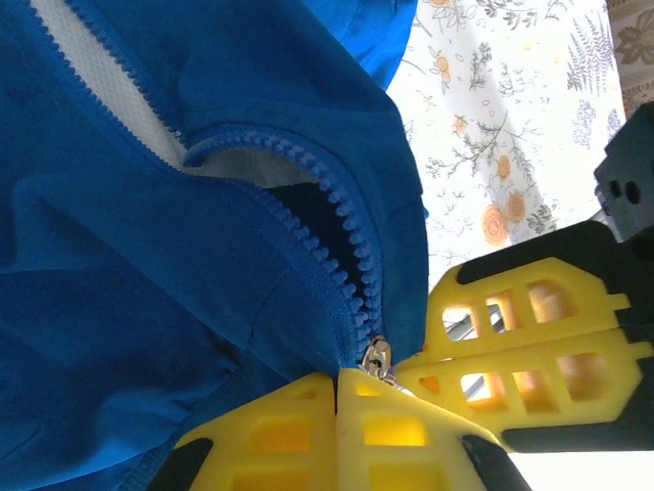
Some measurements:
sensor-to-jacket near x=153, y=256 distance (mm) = 132
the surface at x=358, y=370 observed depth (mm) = 91
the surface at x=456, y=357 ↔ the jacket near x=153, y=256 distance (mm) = 100
